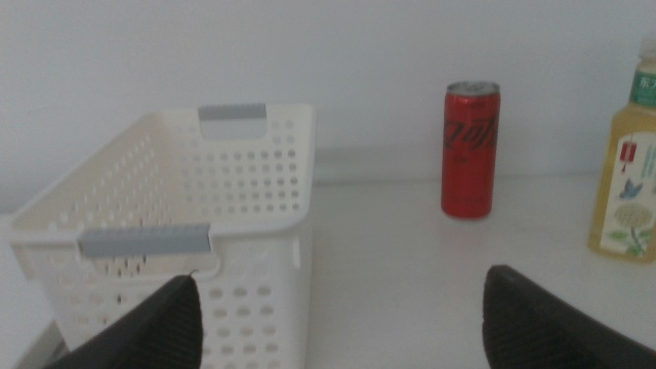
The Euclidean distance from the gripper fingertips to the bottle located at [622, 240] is 417 millimetres.
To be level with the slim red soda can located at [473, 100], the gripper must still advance 354 millimetres.
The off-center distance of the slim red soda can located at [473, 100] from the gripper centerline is 140 millimetres to the right.
